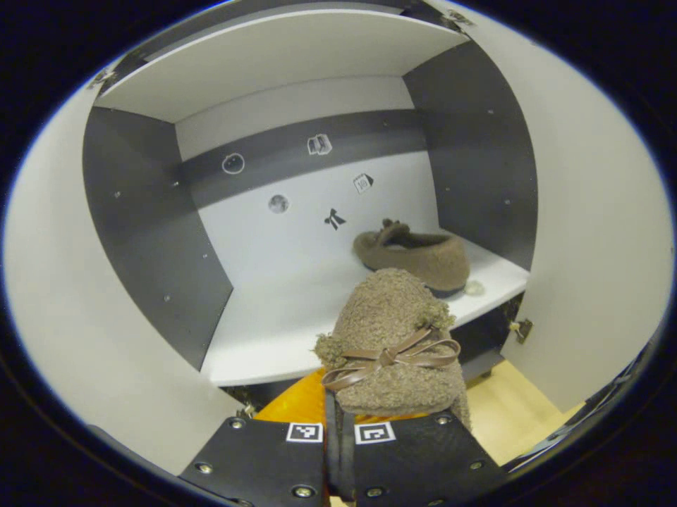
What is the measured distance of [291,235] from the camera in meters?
0.47

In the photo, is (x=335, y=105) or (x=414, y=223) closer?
(x=335, y=105)

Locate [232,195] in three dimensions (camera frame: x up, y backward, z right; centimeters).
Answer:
(13.6, -41.1, -21.6)

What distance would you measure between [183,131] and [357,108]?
0.38 meters

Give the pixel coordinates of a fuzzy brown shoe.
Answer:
(392,345)

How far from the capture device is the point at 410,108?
15.62 inches

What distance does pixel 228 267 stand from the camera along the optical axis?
1.547 ft

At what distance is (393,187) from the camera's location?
475 mm

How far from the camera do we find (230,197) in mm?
412

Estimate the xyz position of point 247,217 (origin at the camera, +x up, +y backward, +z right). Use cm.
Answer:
(8.5, -43.8, -18.8)

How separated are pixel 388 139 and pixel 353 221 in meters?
0.23

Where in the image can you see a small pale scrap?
(474, 286)

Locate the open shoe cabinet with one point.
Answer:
(142, 232)

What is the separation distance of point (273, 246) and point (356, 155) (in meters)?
0.28

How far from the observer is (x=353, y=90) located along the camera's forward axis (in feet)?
1.18

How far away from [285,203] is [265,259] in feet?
0.49

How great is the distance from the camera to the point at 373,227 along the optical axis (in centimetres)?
50.5

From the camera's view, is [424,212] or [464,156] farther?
[424,212]

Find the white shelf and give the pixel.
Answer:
(276, 323)

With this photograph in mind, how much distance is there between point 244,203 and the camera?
42.4cm
